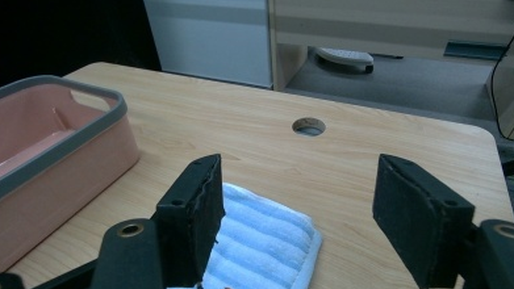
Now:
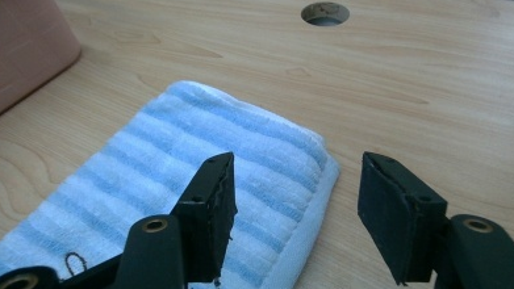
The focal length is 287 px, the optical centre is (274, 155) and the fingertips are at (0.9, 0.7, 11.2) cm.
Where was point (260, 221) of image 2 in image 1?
[277, 271]
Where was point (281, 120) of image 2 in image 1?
[285, 208]
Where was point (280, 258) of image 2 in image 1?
out of view
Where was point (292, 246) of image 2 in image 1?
[296, 285]
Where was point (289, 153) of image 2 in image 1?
[291, 229]
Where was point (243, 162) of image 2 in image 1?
[264, 235]
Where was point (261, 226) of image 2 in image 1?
[278, 274]
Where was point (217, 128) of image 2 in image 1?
[245, 213]
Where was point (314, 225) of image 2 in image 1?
[309, 273]
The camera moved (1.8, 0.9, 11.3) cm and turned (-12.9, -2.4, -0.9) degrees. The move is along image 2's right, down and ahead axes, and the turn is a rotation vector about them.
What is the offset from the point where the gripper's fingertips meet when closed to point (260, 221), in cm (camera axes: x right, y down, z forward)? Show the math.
Same point in image 1: (277, 271)
Lens distortion: small
Corrected for the turn = (277, 271) rotated by (12.9, 2.4, 0.9) degrees = (287, 201)
Shift in x = 287 - 260 = 27 px
Pixels from centre = 287 - 274 = 13 px
Depth = (focal length * move right - pixels from centre * move ahead) / shift = (287 * 1.8 - 13 * 11.3) / 27 = (516.6 - 146.9) / 27 = 369.7 / 27 = 13.7 cm
Right of the camera = (x - centre x) * depth / focal length = (260 - 274) * 13.7 / 287 = -0.7 cm
Down from the camera = (y - centre y) * depth / focal length = (221 - 155) * 13.7 / 287 = 3.2 cm
Offset = (right, down, depth) - fingertips = (-0.7, 3.2, 13.7) - (0.9, 0.7, 11.2) = (-1.6, 2.5, 2.5) cm
Would the fingertips close on that exact spot? no
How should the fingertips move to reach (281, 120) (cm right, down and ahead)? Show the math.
Same point in image 1: (285, 208)
Lens distortion: small
Corrected for the turn = (285, 208) rotated by (12.9, 2.4, 0.9) degrees = (297, 143)
Shift in y = 143 - 120 = 23 px
Pixels from centre = 143 - 155 = -12 px
Depth = (focal length * move down - pixels from centre * move ahead) / shift = (287 * 0.9 - (-12) * 11.3) / 23 = (258.3 - (-135.6)) / 23 = 393.9 / 23 = 17.1 cm
Right of the camera = (x - centre x) * depth / focal length = (281 - 274) * 17.1 / 287 = 0.4 cm
Down from the camera = (y - centre y) * depth / focal length = (120 - 155) * 17.1 / 287 = -2.1 cm
Offset = (right, down, depth) - fingertips = (0.4, -2.1, 17.1) - (0.9, 0.7, 11.2) = (-0.5, -2.8, 5.9) cm
Would the fingertips close on that exact spot? no
